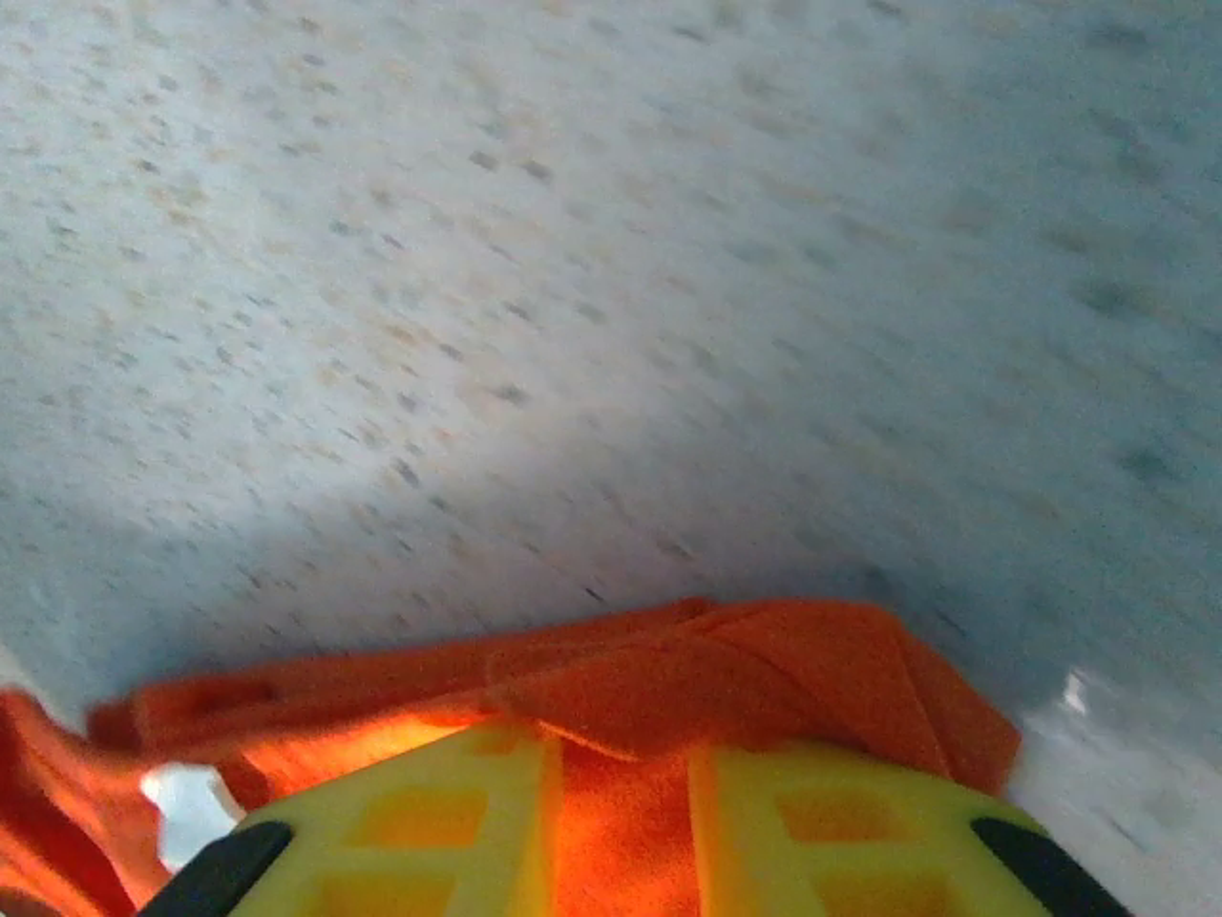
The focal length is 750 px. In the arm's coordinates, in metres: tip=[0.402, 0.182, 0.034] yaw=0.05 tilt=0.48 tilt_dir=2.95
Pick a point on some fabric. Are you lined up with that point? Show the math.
Fabric: at (638, 686)
Where the gripper would land: (624, 744)
Gap right in the image: about 0.003 m
Gap up in the image: about 0.011 m
Image right, in the arm's axes = (cos(yaw), sin(yaw)) = (cos(0.05), sin(0.05)) = (0.999, 0.050)
Image up, in the arm's axes = (-sin(yaw), cos(yaw)) = (-0.050, 0.999)
Move = gap right * image right + gap up * image up = 0.003 * (0.999, 0.050) + 0.011 * (-0.050, 0.999) = (0.002, 0.011) m
Target = tip + move = (0.402, 0.182) + (0.002, 0.011) = (0.404, 0.193) m
Distance to move = sqrt(0.002^2 + 0.011^2) = 0.011 m
Lined up (within 0.02 m)? 0.011 < 0.02, so yes
